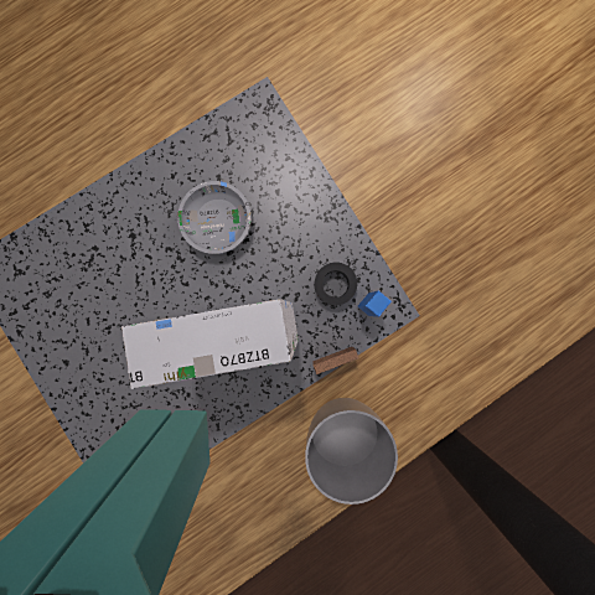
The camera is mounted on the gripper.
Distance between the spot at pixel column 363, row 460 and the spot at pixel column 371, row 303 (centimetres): 20.1cm
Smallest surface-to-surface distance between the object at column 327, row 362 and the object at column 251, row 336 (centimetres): 3.2cm
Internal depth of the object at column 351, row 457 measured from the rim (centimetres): 6.9cm
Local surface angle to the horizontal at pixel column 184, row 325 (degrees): 0°
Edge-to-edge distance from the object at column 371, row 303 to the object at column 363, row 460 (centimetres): 9.9cm
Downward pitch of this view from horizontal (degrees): 87°
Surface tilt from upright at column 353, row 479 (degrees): 5°
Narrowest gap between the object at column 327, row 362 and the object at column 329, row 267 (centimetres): 5.4cm
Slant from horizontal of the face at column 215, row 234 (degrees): 1°
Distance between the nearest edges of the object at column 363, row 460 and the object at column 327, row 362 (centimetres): 3.8cm
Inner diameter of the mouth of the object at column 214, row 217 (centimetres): 7.8cm
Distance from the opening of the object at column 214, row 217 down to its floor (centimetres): 1.8cm
